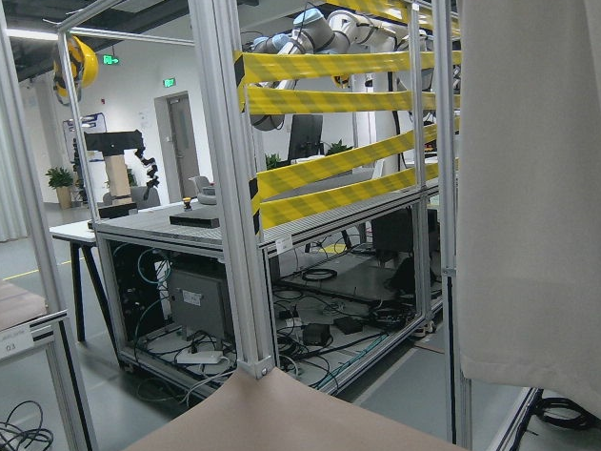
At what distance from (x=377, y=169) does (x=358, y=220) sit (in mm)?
487

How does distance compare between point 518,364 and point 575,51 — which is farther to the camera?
point 518,364

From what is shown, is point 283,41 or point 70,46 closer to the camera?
point 283,41

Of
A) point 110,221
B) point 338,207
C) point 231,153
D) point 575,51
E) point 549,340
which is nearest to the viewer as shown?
point 231,153

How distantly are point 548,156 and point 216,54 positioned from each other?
67.6 cm

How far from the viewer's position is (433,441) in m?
0.43

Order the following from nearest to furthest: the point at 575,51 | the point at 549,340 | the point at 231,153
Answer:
the point at 231,153
the point at 575,51
the point at 549,340

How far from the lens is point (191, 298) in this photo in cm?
222.1

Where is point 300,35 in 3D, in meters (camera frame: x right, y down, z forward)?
(0.000, -0.779, 1.820)

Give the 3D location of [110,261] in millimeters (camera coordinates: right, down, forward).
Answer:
(-970, 186, 2262)

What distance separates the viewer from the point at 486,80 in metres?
0.87

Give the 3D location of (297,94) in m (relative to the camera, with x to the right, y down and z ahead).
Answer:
(-0.010, -0.464, 1.574)

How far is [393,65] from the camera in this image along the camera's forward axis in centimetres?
208.1

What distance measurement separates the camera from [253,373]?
1.834 feet

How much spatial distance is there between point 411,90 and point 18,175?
5.995 feet

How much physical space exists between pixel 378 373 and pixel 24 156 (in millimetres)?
1708

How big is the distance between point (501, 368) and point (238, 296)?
27.40 inches

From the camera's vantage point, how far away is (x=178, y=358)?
2.14 metres

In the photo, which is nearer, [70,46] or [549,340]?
[549,340]

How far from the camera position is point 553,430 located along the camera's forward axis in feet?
4.81

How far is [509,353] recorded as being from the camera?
0.95 m

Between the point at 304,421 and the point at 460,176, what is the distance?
2.085 ft

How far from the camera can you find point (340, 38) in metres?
1.91
